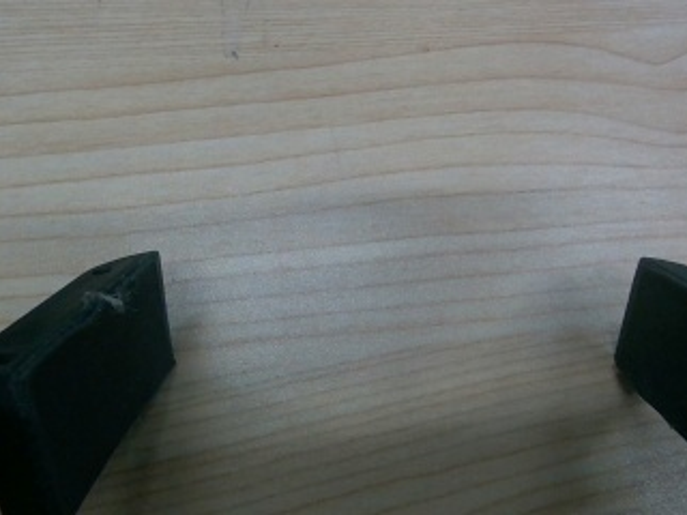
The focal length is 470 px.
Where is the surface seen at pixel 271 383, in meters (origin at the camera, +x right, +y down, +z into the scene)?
(-0.015, 0.026, 0.095)

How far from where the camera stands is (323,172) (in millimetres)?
116

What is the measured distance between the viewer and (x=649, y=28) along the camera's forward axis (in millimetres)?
137

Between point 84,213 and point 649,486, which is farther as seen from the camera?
point 84,213

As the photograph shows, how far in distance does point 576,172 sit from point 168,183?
0.333 ft

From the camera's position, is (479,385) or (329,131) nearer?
(479,385)

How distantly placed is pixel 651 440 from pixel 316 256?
3.04 inches

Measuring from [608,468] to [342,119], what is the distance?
9.9cm

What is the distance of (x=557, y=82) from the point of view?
0.128 m

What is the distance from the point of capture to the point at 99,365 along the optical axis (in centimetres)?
6.5

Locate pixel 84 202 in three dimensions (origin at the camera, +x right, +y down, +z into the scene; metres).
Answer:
(-0.063, -0.013, 0.114)

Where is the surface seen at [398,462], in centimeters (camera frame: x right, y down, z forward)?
(1.0, 3.9, 8.8)

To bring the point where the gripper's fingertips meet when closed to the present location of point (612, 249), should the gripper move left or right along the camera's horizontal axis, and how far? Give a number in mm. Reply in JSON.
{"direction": "right", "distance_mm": 51}

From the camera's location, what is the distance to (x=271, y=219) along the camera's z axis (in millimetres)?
111

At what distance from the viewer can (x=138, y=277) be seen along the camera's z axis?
7.5cm

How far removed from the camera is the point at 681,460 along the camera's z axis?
87 millimetres

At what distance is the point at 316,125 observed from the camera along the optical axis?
0.402 feet

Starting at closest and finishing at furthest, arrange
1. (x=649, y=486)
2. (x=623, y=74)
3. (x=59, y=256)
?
(x=649, y=486), (x=59, y=256), (x=623, y=74)

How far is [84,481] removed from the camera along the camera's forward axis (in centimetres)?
6.3

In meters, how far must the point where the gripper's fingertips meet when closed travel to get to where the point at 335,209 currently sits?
0.019

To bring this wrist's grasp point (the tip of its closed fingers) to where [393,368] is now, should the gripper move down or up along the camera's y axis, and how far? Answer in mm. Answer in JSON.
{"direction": "down", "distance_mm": 21}

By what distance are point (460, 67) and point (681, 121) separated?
6.0 cm

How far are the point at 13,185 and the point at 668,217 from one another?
0.524 ft

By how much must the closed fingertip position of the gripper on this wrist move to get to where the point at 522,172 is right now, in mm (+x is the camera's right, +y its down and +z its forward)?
(33, -23, 4)

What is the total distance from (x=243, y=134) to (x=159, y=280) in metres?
0.054

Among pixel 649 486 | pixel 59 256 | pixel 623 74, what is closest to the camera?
pixel 649 486
